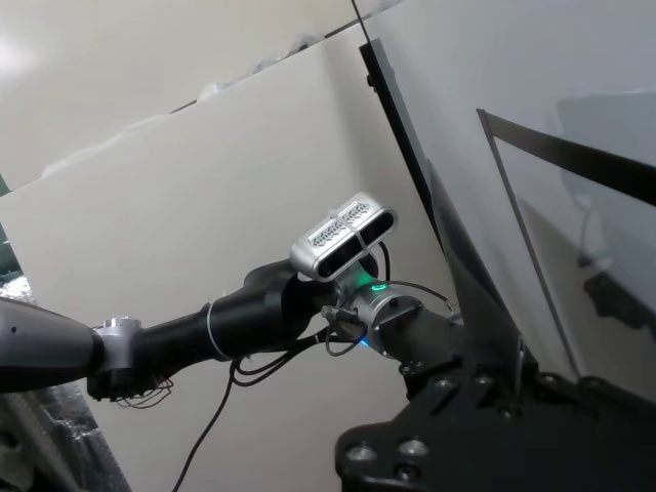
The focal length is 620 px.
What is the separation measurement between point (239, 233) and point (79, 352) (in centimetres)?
47.6

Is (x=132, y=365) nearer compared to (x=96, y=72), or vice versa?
(x=132, y=365)

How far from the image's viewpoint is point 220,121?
1.043 meters

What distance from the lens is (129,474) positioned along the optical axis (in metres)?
1.123

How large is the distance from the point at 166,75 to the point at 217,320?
72.3cm

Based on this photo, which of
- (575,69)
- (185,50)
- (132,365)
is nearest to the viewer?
(575,69)

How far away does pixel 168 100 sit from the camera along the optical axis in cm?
118.5

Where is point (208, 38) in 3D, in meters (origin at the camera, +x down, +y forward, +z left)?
(-0.403, 1.164, 0.239)

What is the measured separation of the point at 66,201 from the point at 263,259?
1.168 ft

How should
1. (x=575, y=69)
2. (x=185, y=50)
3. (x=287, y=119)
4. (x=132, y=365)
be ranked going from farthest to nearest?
(x=185, y=50) > (x=287, y=119) > (x=132, y=365) > (x=575, y=69)

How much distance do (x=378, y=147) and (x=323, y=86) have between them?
0.134 m

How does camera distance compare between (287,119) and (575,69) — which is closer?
(575,69)

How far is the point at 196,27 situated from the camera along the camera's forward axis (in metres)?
1.162

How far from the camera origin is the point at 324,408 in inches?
42.84

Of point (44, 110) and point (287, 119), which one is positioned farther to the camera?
point (44, 110)

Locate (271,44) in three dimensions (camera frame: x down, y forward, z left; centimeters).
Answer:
(-39.1, 116.1, 12.2)

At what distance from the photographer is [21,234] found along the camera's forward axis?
1.094 m

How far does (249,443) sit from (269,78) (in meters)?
0.631

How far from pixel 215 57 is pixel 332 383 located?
2.096 feet

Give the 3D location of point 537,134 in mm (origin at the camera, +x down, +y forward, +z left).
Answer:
(-56, 294, -95)

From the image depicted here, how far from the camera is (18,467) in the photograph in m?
1.300

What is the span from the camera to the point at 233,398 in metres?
1.093

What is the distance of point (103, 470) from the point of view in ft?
3.818
